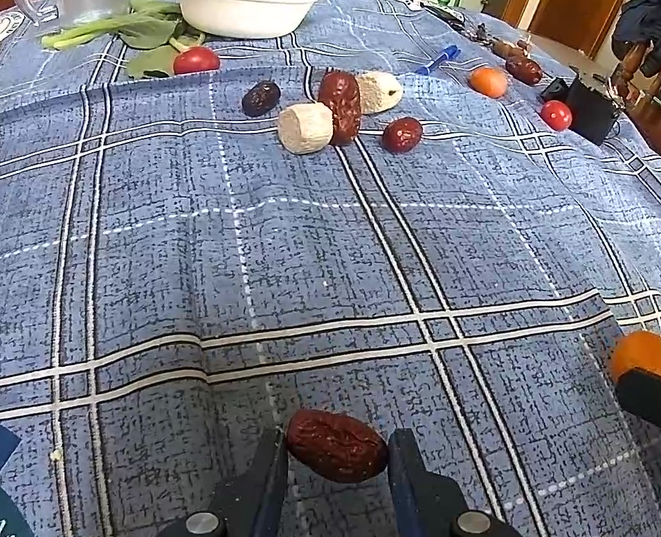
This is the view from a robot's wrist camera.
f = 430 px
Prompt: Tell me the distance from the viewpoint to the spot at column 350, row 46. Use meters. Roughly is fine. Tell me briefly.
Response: The spot at column 350, row 46 lies at roughly 0.36 meters from the camera.

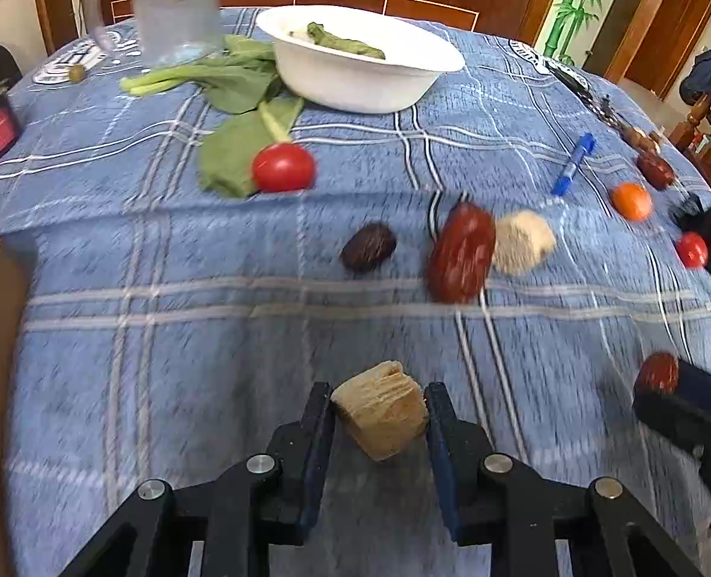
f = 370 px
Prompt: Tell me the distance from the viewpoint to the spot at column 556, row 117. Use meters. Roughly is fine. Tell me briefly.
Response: The spot at column 556, row 117 lies at roughly 0.30 meters from the camera.

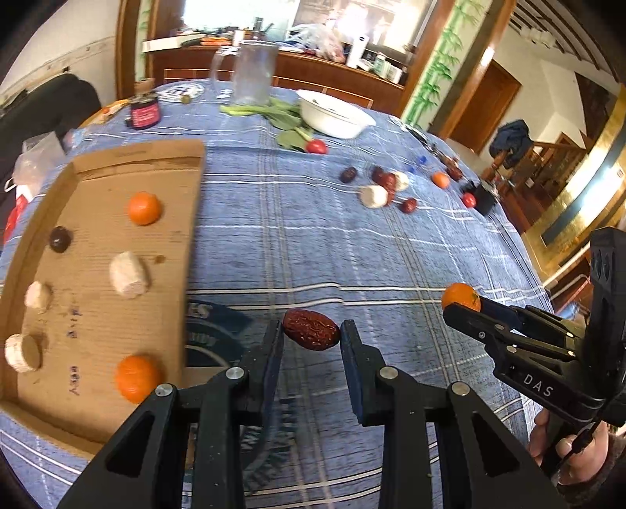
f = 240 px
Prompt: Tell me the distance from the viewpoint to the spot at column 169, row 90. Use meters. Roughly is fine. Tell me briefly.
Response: The spot at column 169, row 90 lies at roughly 0.38 meters from the camera.

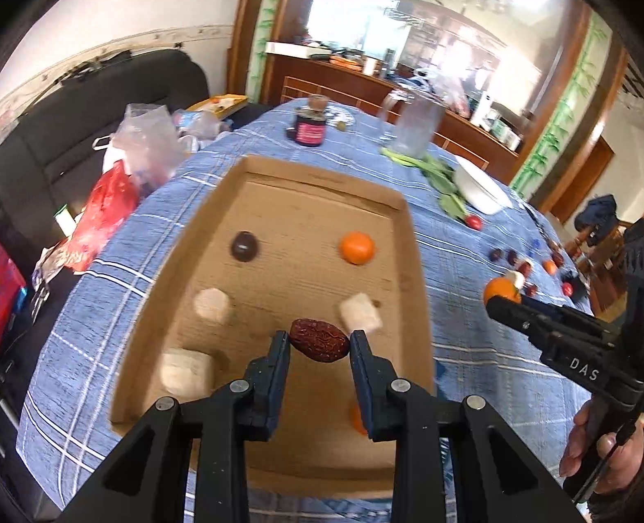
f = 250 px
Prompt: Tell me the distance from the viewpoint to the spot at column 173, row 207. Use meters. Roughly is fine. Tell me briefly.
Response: The spot at column 173, row 207 lies at roughly 0.23 meters from the camera.

